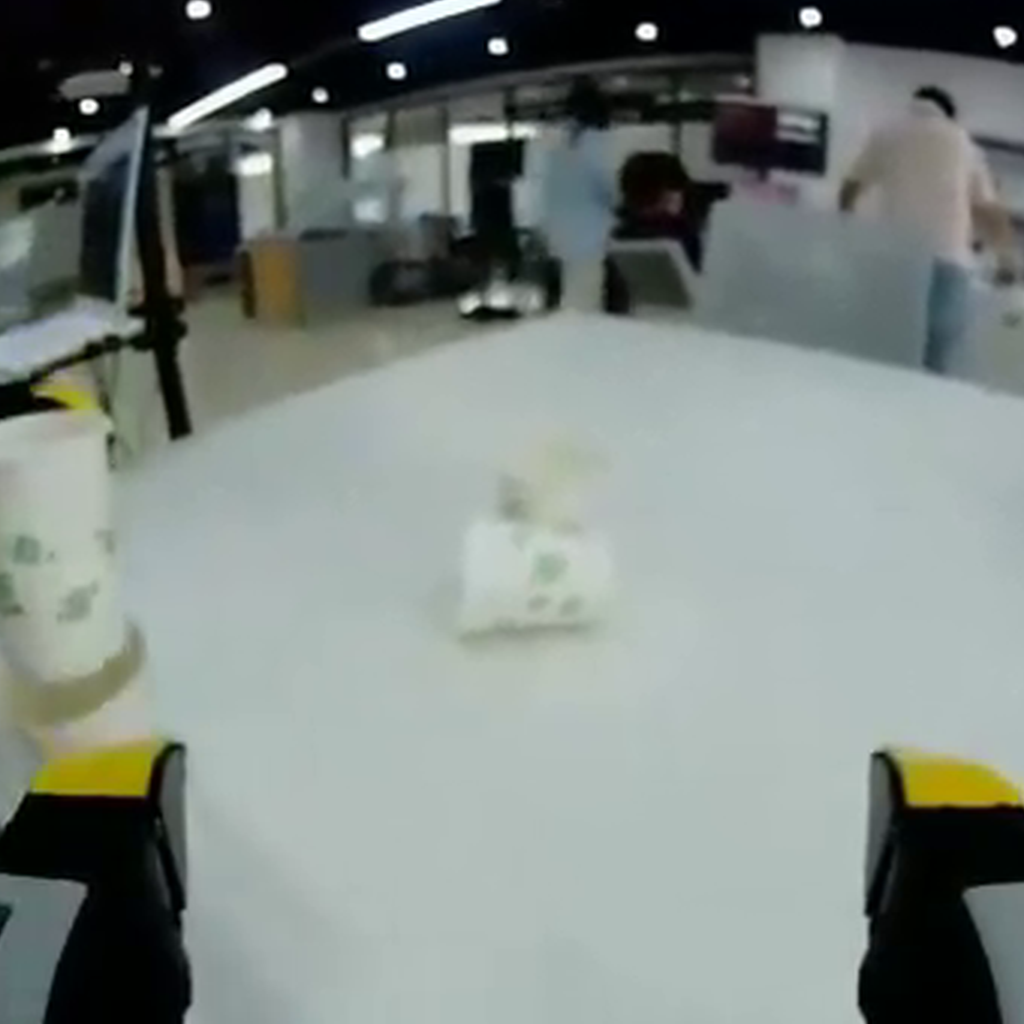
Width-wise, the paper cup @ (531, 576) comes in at 6cm.
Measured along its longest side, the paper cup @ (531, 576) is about 9cm.
